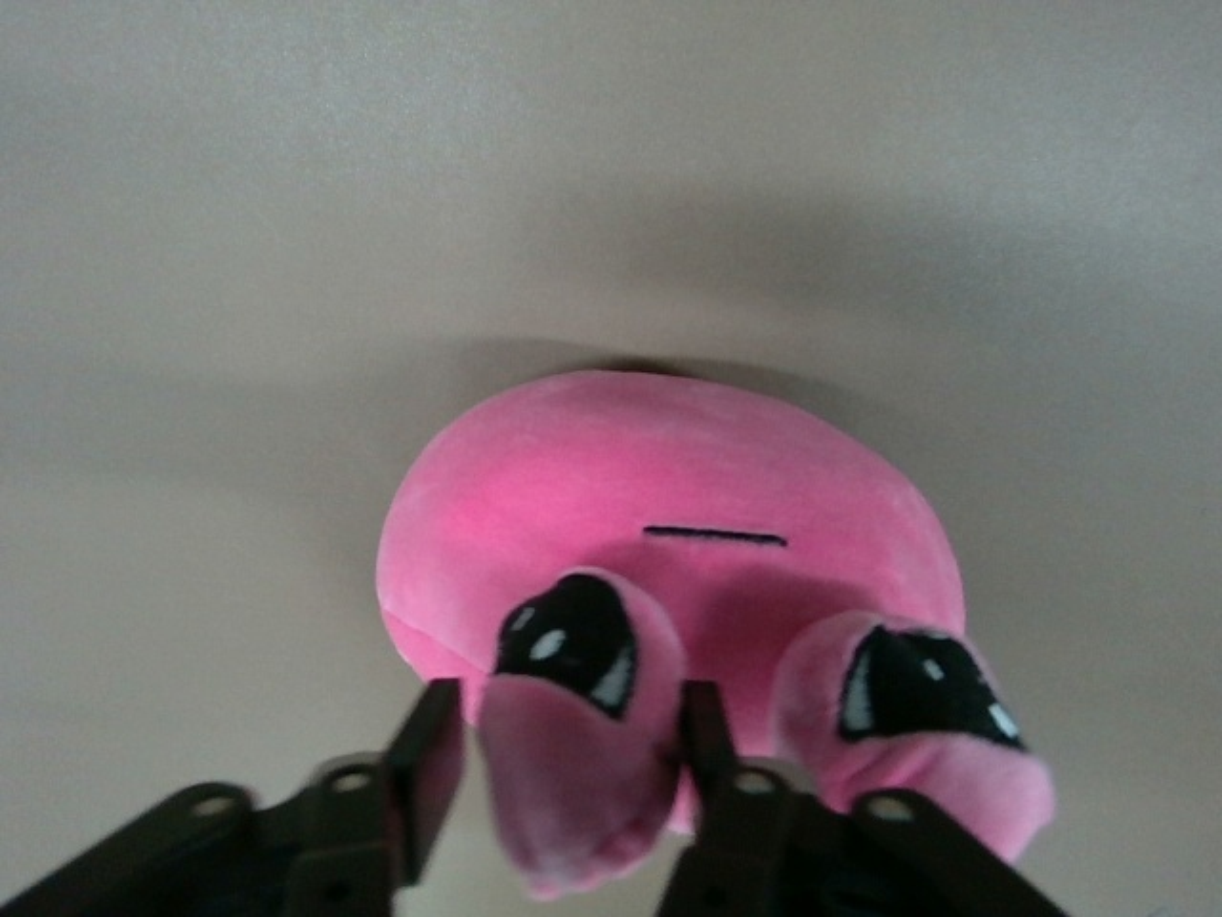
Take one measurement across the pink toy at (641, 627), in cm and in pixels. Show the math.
Actual span ≈ 16.1 cm
Edges: (400, 648), (962, 601)
Span in the image = √((962 - 400)² + (648 - 601)²) = 564 px
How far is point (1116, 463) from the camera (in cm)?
31.3
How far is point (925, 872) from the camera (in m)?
0.093
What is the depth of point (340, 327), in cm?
28.6
